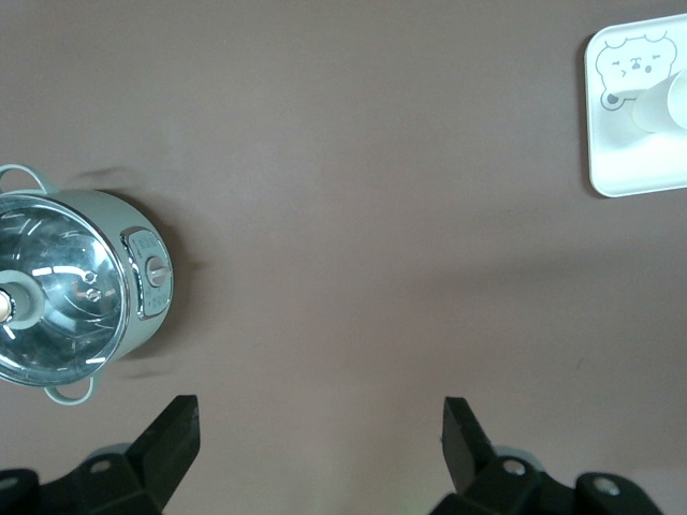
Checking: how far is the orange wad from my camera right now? No orange wad visible
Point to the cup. (x=666, y=105)
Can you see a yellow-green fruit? No
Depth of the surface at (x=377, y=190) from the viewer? 59.3cm
